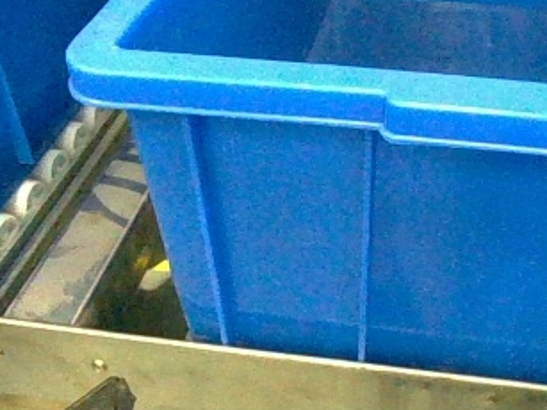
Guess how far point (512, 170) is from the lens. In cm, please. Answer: 23.8 centimetres from the camera.
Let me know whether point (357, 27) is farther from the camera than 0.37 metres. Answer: yes
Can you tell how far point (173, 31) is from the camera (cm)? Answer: Looks like 32.7 centimetres.
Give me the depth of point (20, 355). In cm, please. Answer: The camera is 35.5 centimetres from point (20, 355).
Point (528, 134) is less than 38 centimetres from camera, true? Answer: yes
